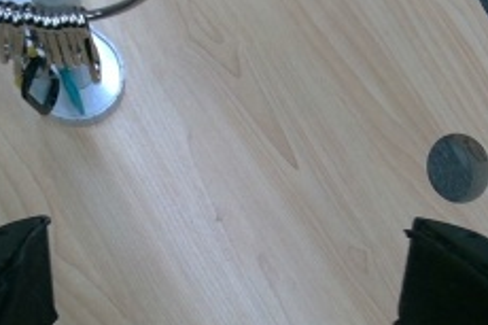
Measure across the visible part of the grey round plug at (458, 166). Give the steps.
True size: about 4.9 cm
Opposite edges: (458, 134), (458, 202)
Apparent size = 202 - 134 = 68 px
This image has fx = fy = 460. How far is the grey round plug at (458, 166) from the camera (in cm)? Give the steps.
Distance = focal length * true size / apparent size = 460 * 4.9 / 68 = 33.1 cm
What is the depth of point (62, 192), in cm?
28.2
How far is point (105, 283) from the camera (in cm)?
28.2
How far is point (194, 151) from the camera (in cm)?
29.5
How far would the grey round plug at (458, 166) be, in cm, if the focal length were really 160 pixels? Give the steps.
Distance = focal length * true size / apparent size = 160 * 4.9 / 68 = 11.5 cm
